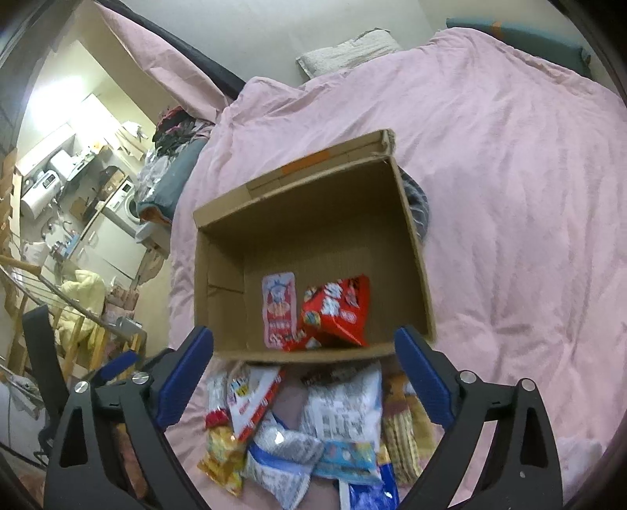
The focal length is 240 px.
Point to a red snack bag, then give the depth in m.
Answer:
(337,314), 0.239 m

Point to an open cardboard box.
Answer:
[415, 251]

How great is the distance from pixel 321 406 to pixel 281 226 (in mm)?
239

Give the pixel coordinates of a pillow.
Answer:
(349, 47)

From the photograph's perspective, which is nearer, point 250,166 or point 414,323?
point 414,323

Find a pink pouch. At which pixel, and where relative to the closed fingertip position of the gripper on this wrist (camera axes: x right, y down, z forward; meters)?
(278, 310), offset (-0.037, 0.034, 0.212)

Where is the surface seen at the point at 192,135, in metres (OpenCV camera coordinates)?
(-0.453, -0.512, 0.818)

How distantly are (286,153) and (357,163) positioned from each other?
487 mm

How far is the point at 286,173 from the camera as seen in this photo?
0.429 m

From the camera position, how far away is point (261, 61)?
3.700 ft

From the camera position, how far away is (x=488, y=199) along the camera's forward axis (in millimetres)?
258

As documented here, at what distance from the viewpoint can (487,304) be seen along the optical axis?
20.9 centimetres

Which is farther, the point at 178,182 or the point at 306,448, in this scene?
the point at 178,182

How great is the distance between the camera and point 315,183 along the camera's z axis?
0.824ft

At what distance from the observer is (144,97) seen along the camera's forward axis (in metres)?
1.095

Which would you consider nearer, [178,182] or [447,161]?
[447,161]

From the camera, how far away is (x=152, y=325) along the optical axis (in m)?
1.512

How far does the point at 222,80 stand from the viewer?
3.000 feet

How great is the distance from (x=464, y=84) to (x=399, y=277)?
0.631m

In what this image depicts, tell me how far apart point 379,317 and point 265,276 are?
0.184 metres

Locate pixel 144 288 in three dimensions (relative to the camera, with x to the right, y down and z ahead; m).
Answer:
(-1.532, 0.257, 1.958)
